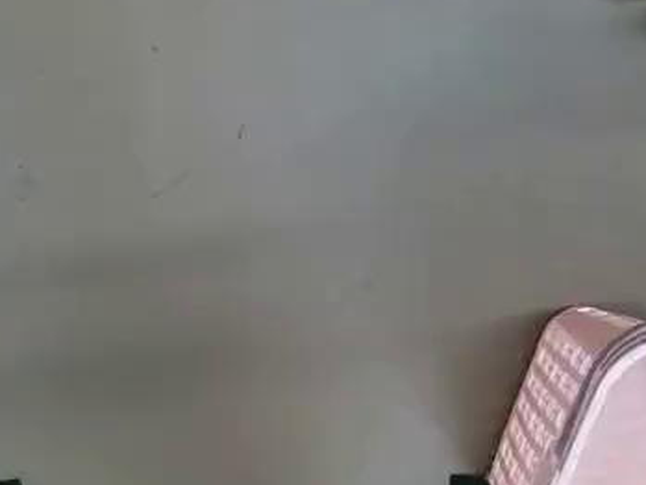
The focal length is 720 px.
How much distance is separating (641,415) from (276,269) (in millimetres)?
355

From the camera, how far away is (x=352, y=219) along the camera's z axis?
2.077ft

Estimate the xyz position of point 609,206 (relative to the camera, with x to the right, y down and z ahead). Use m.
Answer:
(0.251, -0.032, 0.641)

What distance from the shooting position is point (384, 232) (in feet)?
2.087

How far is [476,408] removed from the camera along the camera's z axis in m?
0.665

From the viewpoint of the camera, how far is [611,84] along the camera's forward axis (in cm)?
62.4

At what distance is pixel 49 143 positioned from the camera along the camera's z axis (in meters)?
0.611

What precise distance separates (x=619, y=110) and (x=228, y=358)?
0.405m

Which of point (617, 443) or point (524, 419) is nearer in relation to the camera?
point (524, 419)

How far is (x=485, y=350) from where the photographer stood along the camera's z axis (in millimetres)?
657

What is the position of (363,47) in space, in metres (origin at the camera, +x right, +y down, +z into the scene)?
(0.034, -0.166, 0.610)

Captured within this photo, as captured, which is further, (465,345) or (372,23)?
(465,345)

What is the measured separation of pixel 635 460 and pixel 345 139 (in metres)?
0.394

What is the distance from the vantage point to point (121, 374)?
646 mm

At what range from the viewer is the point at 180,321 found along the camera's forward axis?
641 mm

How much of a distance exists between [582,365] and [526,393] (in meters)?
0.115

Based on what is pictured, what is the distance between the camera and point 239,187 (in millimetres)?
624

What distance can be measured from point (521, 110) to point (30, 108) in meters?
0.424

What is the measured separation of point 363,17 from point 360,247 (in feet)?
0.646

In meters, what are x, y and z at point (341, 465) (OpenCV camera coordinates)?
(0.017, 0.206, 0.669)
